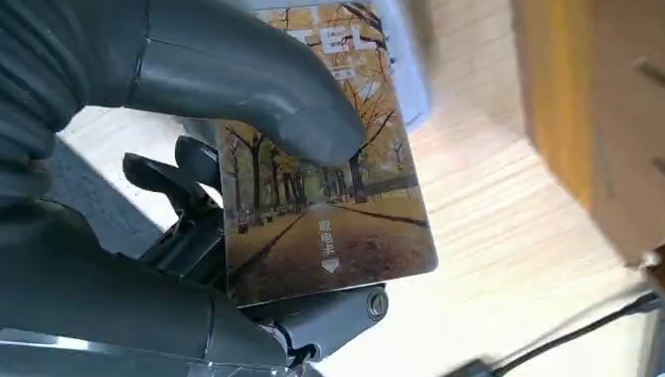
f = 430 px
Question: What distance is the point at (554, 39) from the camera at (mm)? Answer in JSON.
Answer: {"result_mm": 146}

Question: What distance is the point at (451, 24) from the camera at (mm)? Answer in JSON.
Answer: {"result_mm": 176}

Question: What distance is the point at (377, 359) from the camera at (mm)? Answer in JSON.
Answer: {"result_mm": 333}

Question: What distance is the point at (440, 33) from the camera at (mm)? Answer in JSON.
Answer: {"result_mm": 178}

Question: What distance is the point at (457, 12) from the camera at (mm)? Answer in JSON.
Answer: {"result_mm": 173}

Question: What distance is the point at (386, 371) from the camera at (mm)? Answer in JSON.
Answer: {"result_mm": 347}

